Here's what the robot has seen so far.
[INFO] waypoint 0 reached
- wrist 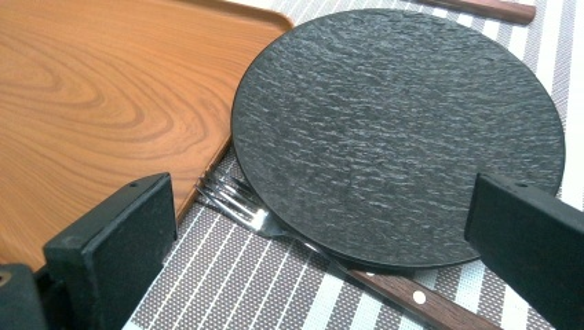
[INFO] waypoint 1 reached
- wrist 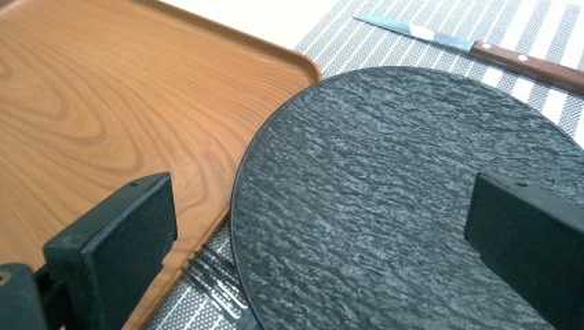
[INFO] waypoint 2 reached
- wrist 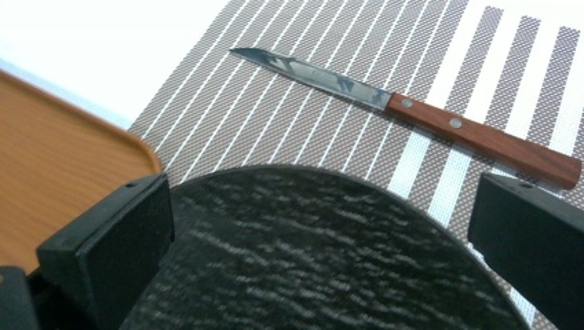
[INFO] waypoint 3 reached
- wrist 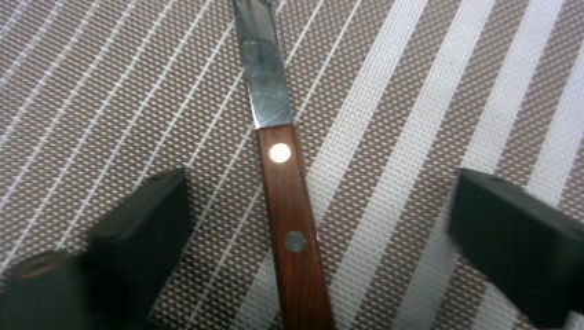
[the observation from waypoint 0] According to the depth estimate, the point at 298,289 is 17 cm from the camera.
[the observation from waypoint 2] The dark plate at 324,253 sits 13 cm from the camera.
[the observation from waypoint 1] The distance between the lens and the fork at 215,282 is 17 cm.
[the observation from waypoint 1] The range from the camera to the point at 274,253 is 16 cm.
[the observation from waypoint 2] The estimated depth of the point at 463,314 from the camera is 12 cm.
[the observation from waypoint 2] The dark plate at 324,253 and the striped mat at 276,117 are 8 cm apart.
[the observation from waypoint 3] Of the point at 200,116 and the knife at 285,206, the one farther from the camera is the point at 200,116.
